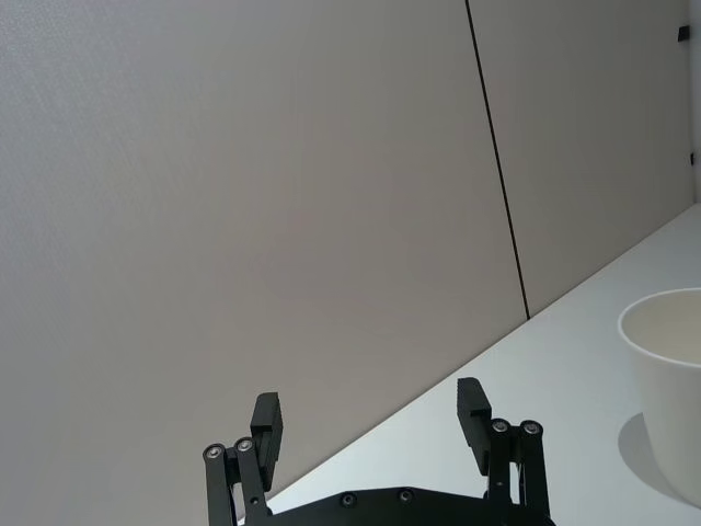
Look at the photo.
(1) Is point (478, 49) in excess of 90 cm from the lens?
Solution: Nope.
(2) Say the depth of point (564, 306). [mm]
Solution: 519 mm.
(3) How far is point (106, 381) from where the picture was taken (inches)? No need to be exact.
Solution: 12 in.
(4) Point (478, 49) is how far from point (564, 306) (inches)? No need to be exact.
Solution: 12 in.
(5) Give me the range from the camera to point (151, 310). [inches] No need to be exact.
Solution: 12 in.
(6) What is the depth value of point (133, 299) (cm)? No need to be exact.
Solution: 30 cm.
